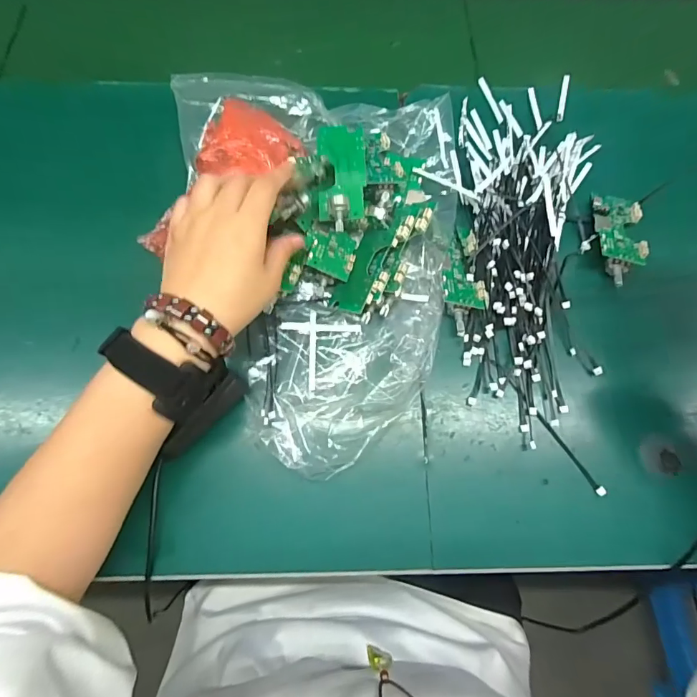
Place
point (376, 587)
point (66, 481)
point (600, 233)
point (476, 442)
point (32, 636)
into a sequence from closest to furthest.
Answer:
point (32, 636) < point (66, 481) < point (476, 442) < point (600, 233) < point (376, 587)

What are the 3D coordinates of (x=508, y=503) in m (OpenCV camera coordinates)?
(0.120, 0.115, 0.317)

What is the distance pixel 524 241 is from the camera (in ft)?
1.185

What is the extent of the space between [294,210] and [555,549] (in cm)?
31.9

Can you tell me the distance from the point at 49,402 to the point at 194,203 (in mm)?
194

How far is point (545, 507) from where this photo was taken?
0.316 meters

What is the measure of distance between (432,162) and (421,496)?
0.288 metres

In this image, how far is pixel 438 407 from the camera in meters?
0.335

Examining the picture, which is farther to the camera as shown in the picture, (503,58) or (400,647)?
(503,58)

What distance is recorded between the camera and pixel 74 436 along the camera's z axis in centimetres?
25.2

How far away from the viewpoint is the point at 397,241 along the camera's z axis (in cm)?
33.6

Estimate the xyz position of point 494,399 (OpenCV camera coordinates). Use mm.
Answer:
(117, 40, 337)

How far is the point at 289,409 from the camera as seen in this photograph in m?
0.317

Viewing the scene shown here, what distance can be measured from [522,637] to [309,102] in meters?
0.554

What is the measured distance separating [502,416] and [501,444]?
22mm

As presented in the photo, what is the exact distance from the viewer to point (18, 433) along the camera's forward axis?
319 millimetres

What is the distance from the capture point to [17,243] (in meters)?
0.407

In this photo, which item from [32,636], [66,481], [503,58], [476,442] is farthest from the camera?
[503,58]

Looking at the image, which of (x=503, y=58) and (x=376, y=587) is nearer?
(x=376, y=587)

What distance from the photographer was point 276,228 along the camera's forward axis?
35.2 centimetres

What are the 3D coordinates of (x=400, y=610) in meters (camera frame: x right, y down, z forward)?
(0.050, 0.249, 0.410)

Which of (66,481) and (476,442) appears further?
(476,442)

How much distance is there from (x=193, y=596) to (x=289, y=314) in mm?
337
